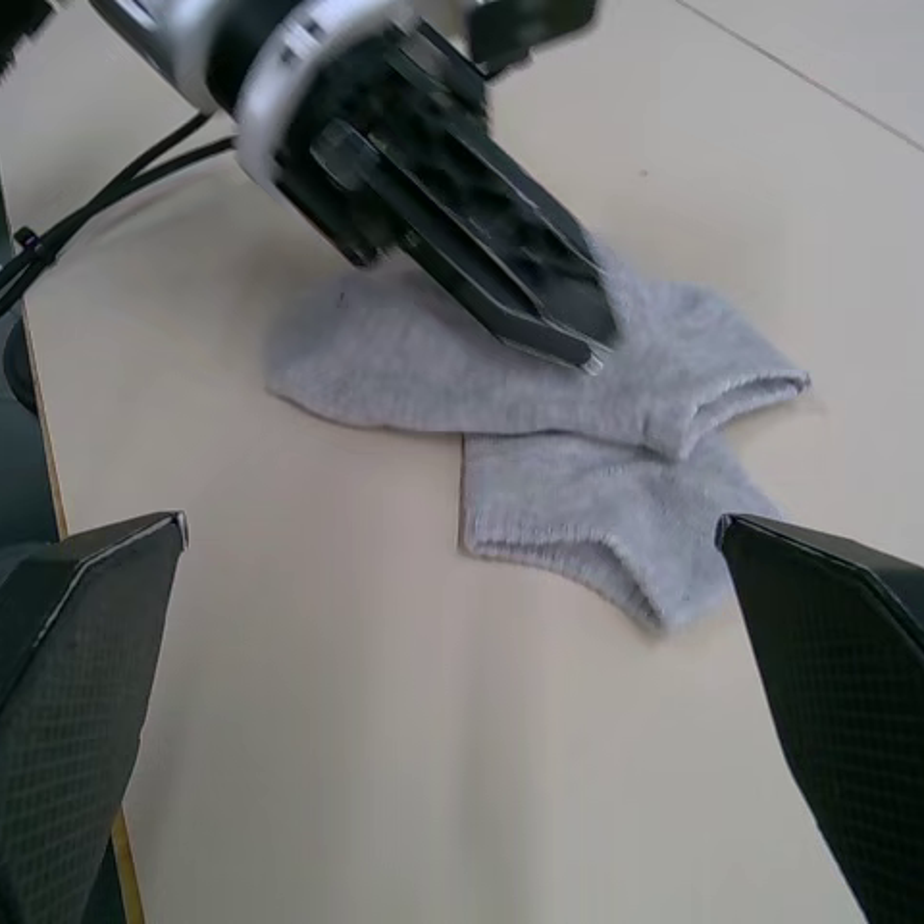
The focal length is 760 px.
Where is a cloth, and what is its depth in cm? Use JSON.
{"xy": [603, 476], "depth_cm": 22.4}
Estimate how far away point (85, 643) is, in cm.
7.1
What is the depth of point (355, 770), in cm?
18.9
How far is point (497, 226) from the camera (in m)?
0.194
